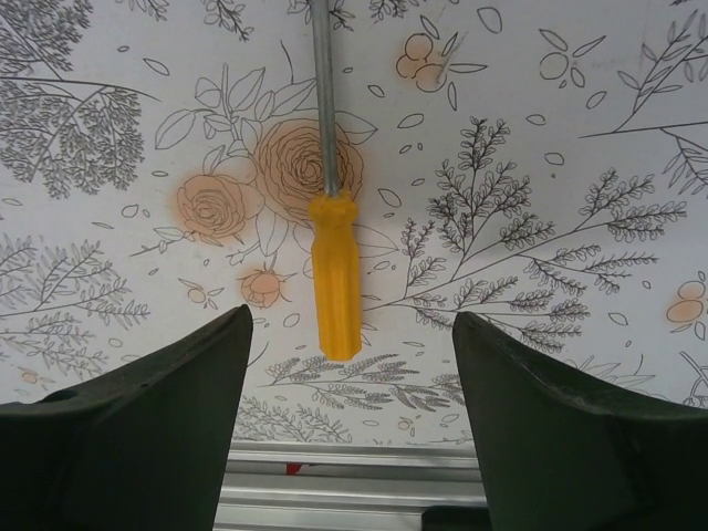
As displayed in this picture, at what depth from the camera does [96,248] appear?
0.180 meters

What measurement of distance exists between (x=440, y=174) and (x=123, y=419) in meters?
0.119

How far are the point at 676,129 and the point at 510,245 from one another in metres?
0.062

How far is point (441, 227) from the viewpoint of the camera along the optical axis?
0.529 ft

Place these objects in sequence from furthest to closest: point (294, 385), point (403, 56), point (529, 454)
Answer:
point (294, 385), point (403, 56), point (529, 454)

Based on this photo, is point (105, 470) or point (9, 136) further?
point (9, 136)

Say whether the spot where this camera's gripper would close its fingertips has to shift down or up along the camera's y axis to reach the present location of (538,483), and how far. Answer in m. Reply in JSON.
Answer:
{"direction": "down", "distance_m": 0.022}

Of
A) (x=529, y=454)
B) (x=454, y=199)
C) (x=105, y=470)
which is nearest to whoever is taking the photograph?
(x=105, y=470)

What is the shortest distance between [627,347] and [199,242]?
183 millimetres

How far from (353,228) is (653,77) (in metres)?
0.106

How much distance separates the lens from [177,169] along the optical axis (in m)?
0.159

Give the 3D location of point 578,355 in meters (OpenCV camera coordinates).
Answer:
(0.096, 0.040, 0.186)

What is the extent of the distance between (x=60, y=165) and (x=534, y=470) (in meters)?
0.183

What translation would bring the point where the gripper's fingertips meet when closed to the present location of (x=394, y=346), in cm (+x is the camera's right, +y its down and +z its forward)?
(1.9, 1.8, 4.4)

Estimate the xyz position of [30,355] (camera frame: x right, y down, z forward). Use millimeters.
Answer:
(-165, 47, 218)

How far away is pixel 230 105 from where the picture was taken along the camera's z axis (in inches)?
5.73

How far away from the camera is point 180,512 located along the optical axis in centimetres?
9.2

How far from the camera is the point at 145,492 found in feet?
0.255

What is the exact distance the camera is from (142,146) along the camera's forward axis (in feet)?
0.511

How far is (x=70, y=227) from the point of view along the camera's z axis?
0.176m

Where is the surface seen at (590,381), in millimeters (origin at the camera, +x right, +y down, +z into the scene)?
(46, 23, 85)

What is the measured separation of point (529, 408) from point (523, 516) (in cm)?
2.4

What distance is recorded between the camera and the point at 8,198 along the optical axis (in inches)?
6.77

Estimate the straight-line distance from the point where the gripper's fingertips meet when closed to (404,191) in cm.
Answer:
4.9

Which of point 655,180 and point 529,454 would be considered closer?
point 529,454

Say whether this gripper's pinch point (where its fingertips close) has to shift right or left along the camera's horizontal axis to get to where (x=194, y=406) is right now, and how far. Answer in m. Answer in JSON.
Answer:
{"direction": "left", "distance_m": 0.036}
